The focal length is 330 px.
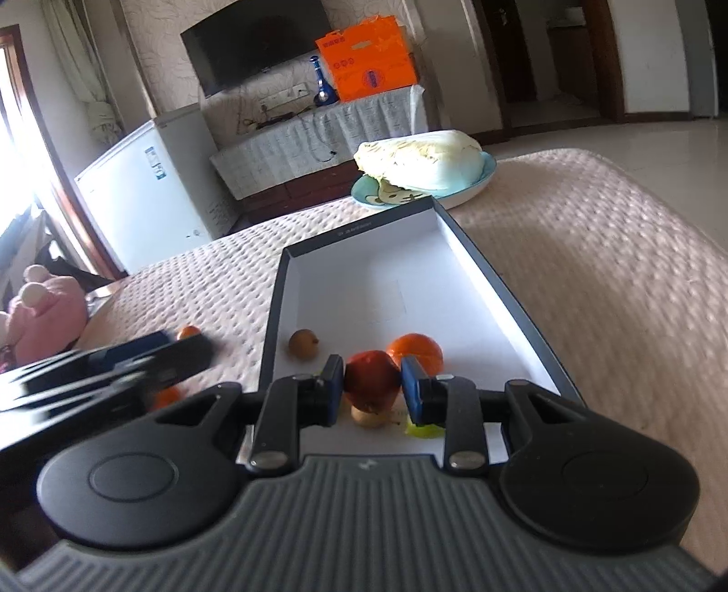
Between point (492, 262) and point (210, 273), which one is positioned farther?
point (210, 273)

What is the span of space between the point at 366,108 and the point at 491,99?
86.7cm

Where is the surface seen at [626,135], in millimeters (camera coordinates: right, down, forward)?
(1748, -987, 1644)

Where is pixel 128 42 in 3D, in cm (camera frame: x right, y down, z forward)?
(-175.4, -173.1, 150.5)

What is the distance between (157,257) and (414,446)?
2218 millimetres

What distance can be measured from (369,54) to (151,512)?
175.2 centimetres

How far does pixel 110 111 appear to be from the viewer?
5.824 ft

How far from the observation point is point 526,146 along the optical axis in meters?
1.87

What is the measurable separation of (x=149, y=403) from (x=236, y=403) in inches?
2.39

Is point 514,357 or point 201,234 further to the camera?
point 201,234

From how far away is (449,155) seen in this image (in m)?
0.38

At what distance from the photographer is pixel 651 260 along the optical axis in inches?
8.95

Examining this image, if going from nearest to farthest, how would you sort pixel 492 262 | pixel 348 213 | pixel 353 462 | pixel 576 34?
pixel 353 462
pixel 492 262
pixel 348 213
pixel 576 34

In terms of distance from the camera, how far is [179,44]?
161.1 centimetres

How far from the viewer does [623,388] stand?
0.524ft

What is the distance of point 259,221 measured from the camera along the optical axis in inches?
78.76

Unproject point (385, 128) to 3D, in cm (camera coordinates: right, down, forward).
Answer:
(8.0, -77.6, 161.5)

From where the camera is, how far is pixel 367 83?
4.907 feet

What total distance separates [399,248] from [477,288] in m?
0.11

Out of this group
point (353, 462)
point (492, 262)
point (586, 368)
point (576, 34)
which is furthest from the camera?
point (576, 34)

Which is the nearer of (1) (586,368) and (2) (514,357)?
(1) (586,368)

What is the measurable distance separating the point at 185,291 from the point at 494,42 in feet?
10.84

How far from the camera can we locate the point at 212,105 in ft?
6.24
